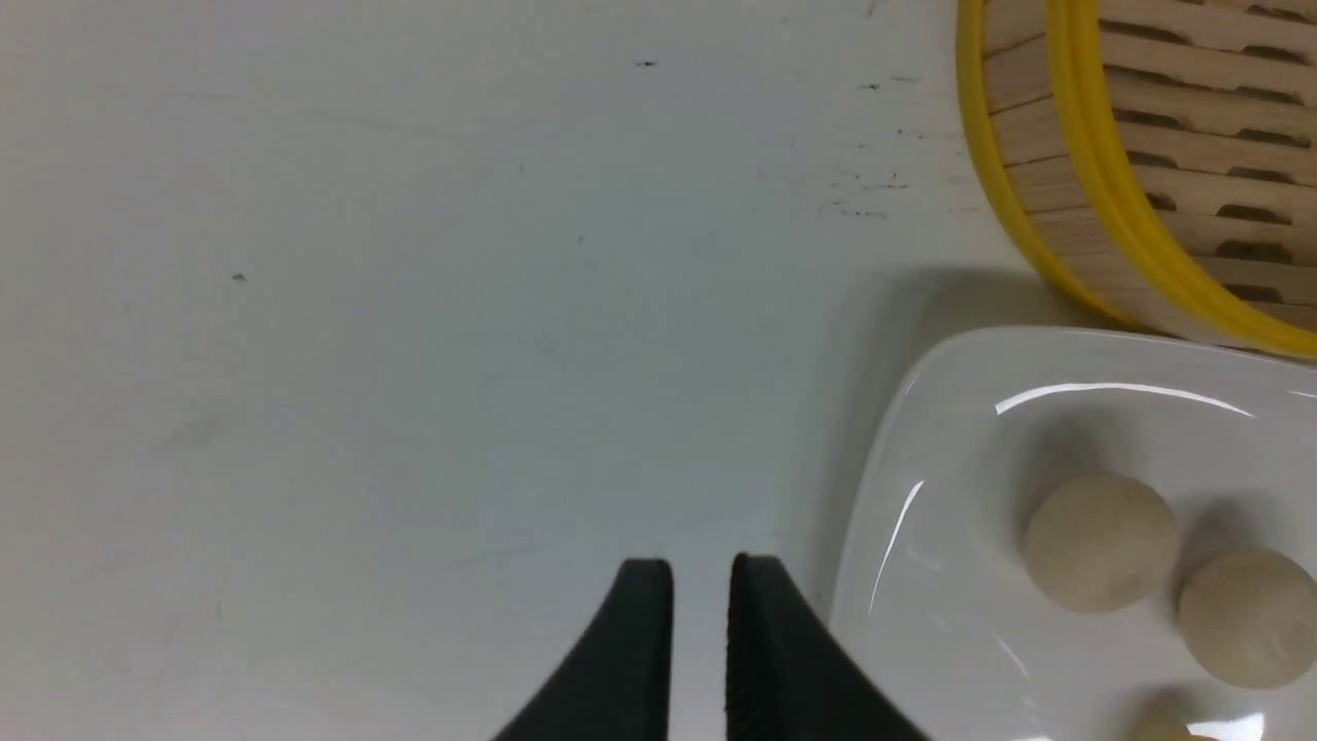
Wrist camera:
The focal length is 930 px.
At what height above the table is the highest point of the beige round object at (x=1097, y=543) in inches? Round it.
2
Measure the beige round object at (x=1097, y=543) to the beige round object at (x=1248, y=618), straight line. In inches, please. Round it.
3
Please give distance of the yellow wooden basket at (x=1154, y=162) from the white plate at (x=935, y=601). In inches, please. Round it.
7
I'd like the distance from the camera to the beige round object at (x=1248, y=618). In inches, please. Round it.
13
